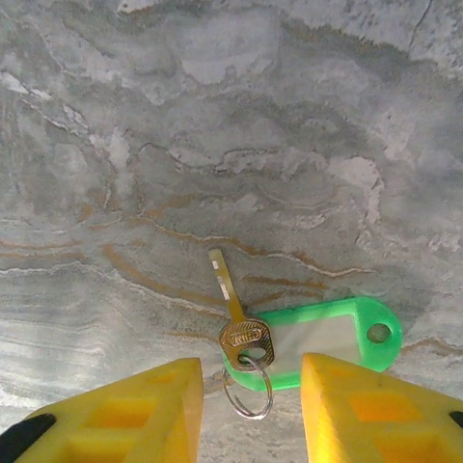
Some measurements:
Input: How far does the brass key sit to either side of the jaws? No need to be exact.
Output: Left by 2 millimetres
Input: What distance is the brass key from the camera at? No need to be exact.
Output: Around 101 millimetres
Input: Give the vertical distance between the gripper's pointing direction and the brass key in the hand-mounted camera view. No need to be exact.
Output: Up by 4 millimetres
